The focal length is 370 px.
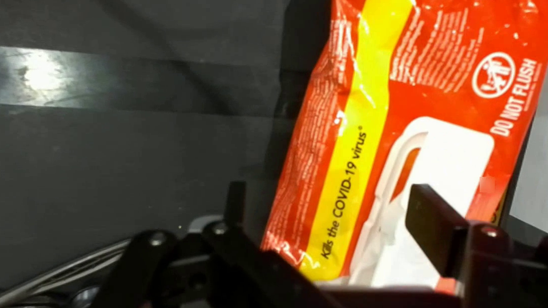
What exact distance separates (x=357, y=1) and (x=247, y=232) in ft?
0.524

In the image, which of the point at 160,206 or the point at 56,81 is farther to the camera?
the point at 160,206

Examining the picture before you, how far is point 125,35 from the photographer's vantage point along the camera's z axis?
0.689 ft

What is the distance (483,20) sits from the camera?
19.4 cm

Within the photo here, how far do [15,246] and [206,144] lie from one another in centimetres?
13.5

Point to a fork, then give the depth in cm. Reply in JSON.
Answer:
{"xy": [16, 297], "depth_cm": 22.2}

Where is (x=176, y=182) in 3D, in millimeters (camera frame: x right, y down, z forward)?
(-63, 19, 237)

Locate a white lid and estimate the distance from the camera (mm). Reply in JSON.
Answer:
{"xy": [453, 156], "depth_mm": 208}

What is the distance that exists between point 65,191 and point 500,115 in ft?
0.852

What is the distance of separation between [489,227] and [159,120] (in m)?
0.180

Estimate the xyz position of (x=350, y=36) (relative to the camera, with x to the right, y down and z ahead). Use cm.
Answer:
(3.8, -5.9, 18.8)

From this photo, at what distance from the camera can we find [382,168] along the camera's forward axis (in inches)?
7.81

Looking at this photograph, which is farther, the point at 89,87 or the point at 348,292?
the point at 89,87

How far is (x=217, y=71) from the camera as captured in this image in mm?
225

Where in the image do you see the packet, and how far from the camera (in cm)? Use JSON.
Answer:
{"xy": [443, 95], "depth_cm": 20.1}

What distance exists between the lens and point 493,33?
0.643 feet

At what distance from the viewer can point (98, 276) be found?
0.234 meters

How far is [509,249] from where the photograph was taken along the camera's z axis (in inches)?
4.41

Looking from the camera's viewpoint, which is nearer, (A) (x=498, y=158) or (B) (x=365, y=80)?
(B) (x=365, y=80)

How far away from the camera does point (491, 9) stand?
19.5cm
